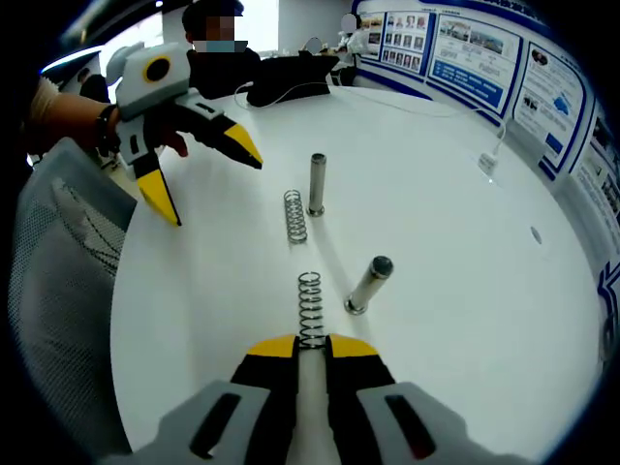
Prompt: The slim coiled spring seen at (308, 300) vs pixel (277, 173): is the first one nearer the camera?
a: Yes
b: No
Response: a

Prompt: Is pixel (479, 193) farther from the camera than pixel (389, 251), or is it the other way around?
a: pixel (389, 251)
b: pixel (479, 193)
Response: b

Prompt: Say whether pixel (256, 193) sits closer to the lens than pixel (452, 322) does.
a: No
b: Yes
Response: a

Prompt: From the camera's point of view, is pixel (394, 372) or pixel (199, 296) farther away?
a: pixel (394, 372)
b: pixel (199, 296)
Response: b

